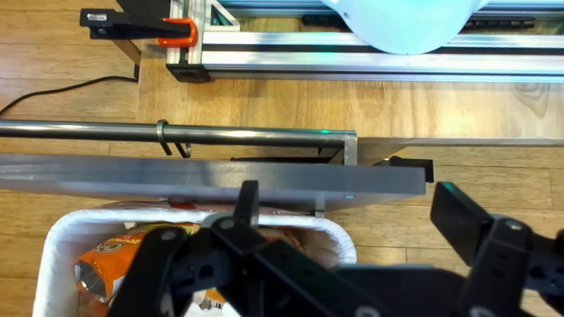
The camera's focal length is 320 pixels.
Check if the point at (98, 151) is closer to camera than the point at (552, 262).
no

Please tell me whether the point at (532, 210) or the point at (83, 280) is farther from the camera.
point at (532, 210)

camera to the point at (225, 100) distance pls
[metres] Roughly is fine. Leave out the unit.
0.37

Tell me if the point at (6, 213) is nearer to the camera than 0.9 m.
no

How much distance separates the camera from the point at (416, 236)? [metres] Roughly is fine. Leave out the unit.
1.09

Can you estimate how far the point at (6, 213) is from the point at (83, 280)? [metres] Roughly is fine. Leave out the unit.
0.98

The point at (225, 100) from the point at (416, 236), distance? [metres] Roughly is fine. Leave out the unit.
0.94

